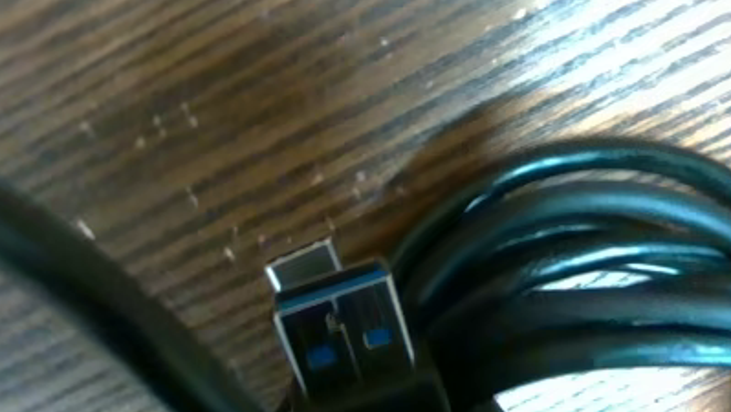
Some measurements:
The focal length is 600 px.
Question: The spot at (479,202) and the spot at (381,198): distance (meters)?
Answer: 0.014

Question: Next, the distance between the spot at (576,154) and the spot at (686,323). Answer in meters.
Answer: 0.029

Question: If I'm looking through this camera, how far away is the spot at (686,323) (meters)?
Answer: 0.082

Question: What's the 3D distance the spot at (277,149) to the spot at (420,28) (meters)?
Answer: 0.025

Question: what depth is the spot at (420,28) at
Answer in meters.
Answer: 0.078

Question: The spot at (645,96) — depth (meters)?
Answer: 0.082

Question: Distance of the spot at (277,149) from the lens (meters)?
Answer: 0.083

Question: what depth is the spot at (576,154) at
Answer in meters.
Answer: 0.083

